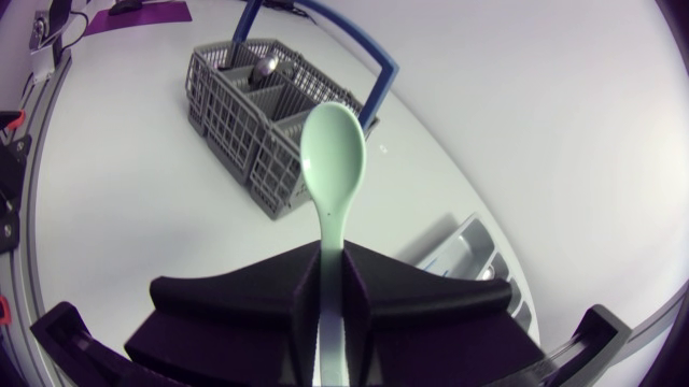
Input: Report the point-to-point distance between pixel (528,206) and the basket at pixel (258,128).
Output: approx 68 cm
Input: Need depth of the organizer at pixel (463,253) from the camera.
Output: Depth: 42 cm.
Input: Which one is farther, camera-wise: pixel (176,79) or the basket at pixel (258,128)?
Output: The farther one is pixel (176,79).
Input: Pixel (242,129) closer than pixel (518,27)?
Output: yes
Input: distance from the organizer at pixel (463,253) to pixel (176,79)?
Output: roughly 64 cm
